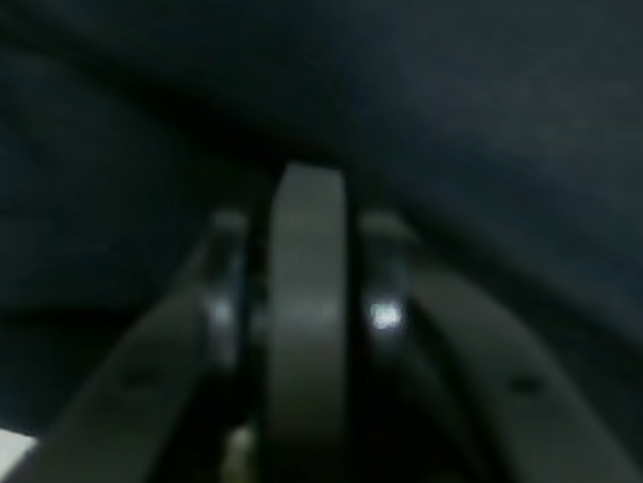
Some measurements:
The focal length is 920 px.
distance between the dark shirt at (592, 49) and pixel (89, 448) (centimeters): 12
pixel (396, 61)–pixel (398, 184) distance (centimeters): 2
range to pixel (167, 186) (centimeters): 17
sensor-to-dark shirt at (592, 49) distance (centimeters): 16
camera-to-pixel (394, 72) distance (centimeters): 16
